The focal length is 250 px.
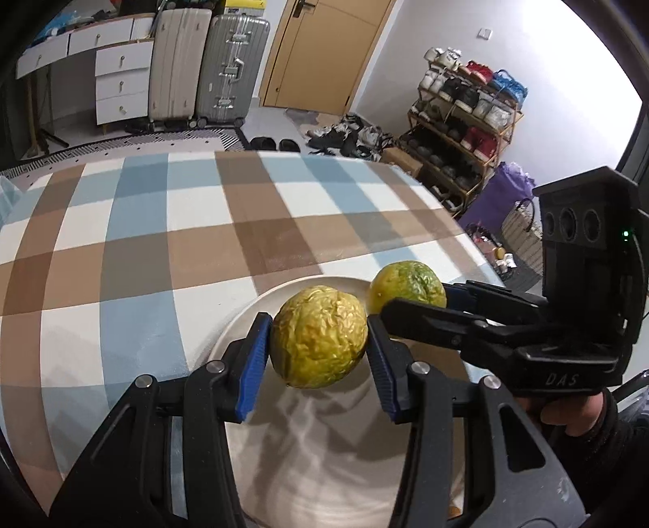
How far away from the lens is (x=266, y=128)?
150.6 centimetres

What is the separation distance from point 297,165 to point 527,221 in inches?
37.76

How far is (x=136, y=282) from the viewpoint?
6.18 inches

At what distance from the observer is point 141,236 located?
185mm

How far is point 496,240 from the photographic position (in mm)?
802

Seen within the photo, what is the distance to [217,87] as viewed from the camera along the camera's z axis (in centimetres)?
111.4

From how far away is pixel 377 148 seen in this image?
1663mm

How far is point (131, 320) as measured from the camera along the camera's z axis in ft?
0.45

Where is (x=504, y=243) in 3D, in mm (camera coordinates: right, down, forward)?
(809, -46, 866)

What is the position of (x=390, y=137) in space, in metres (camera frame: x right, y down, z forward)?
(0.550, -0.890, 1.697)

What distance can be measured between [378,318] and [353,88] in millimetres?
2537

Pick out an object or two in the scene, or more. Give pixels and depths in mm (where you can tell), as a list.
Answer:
- white plate (227, 337)
- wrinkled yellow fruit (319, 337): 94 mm
- greener fruit (408, 286): 126 mm
- worktop (162, 244): 188 mm

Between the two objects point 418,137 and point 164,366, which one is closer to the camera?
point 164,366

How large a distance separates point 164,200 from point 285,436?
0.24 m

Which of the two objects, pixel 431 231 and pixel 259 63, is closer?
pixel 431 231

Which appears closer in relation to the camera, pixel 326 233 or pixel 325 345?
pixel 325 345

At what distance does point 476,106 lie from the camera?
1.04 meters

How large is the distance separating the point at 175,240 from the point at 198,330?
89 millimetres
